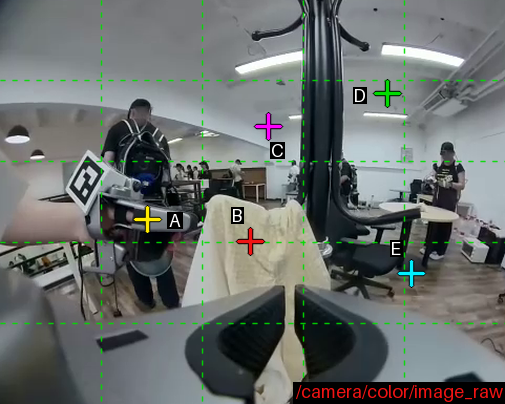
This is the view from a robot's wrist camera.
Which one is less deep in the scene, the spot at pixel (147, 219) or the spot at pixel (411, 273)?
spot at pixel (147, 219)
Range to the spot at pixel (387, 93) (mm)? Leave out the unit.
2813
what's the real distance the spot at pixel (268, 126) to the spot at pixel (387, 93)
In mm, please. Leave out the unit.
4103
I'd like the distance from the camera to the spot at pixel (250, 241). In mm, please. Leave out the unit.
189
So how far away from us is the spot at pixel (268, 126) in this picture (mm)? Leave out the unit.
5806
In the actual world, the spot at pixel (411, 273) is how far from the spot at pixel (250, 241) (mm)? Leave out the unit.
2201
